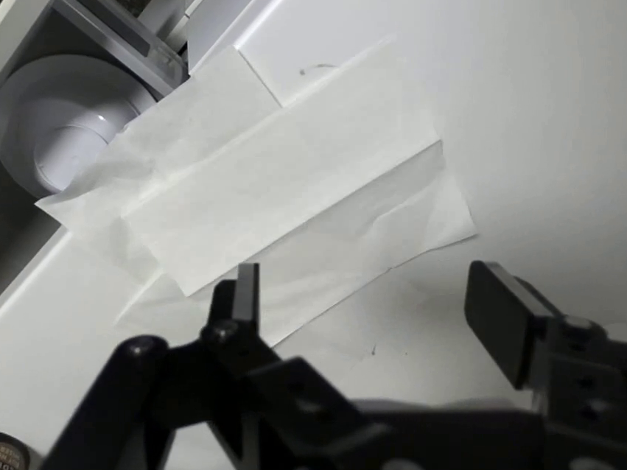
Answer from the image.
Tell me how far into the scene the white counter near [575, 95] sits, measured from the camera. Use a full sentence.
From the viewpoint of this photo, the white counter near [575, 95] is 13.4 inches away.

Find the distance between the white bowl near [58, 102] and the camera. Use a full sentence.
The photo places the white bowl near [58, 102] at a depth of 16.6 inches.

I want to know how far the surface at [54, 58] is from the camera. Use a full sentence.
The surface at [54, 58] appears at a camera distance of 16.7 inches.

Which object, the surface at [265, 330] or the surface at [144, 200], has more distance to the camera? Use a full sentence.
Given the surface at [265, 330] and the surface at [144, 200], the farther one from the lens is the surface at [265, 330].

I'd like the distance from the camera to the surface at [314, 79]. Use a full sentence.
From the lens, the surface at [314, 79] is about 11.6 inches away.

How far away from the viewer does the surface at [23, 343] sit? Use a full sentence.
From the look of it, the surface at [23, 343] is 14.1 inches from the camera.

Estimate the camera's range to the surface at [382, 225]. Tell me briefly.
The surface at [382, 225] sits 14.4 inches from the camera.

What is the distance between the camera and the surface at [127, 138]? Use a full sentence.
The distance from the camera to the surface at [127, 138] is 11.1 inches.

